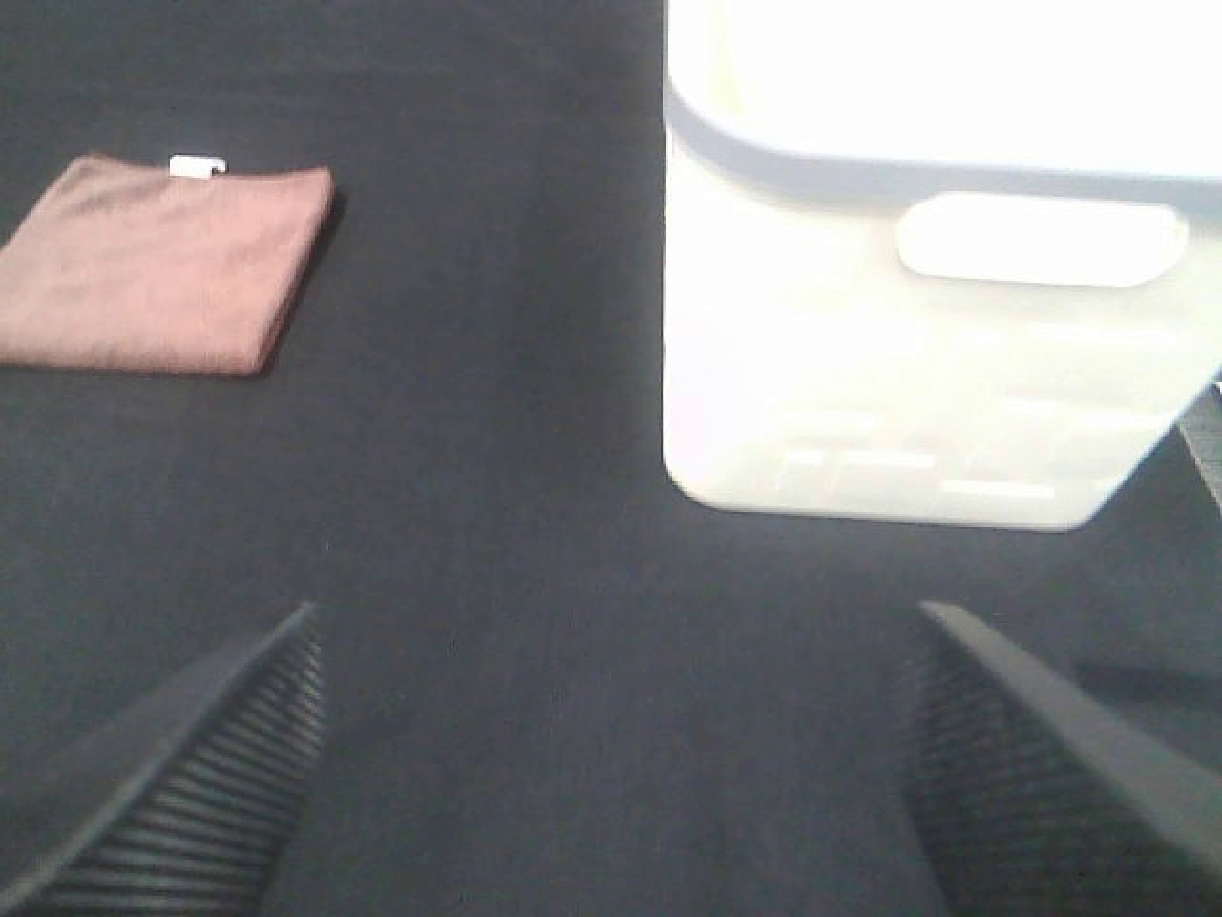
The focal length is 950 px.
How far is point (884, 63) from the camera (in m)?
0.638
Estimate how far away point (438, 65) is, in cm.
74.0
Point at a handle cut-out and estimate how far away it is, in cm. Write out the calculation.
Location: (1041, 239)
Edges: (896, 232), (1184, 249)
Span in pixels = √((1184 - 896)² + (249 - 232)²) = 289 px
Physical span ≈ 9.7 cm
Distance from the camera = focal length × physical span / span in pixels = 950 × 9.7 / 289 = 31.9 cm
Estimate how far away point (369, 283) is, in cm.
57.3
